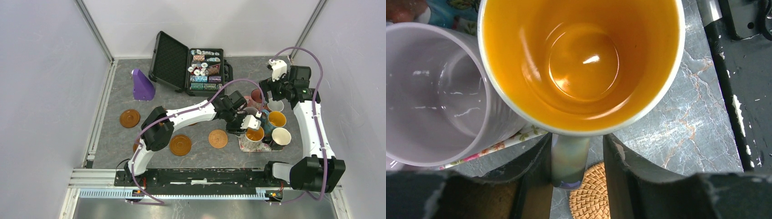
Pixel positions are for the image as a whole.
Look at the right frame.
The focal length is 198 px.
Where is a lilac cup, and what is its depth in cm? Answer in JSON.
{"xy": [431, 95], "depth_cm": 18.4}
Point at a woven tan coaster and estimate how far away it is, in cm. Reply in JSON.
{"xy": [591, 193], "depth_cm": 21.3}
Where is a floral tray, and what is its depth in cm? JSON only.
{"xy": [515, 138], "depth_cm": 20.4}
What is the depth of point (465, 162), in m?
0.218
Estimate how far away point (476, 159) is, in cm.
21.8
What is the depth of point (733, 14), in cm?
18.7
